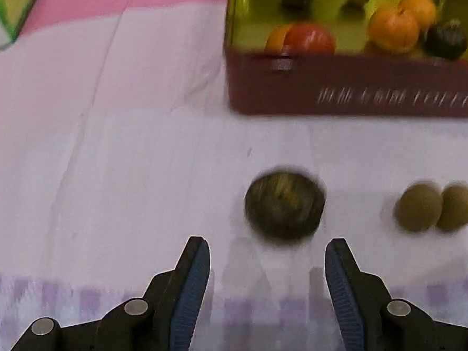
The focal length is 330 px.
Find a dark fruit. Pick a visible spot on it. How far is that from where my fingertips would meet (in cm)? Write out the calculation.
Where the fingertips would meet: pixel (264, 245), depth ≈ 13.1 cm
Dark fruit: pixel (285, 206), depth ≈ 14.2 cm
Ahead = object depth - fingertip depth = 14.2 - 13.1 = 1.1 cm
Right of the fingertips ≈ 0.9 cm
Down from the fingertips ≈ -1.4 cm
Distance = √(ahead² + right² + down²) = √(1.1² + 0.9² + (-1.4)²) = 2.0 cm
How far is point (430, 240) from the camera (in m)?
0.16
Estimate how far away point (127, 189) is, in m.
0.17
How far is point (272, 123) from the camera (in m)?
0.20
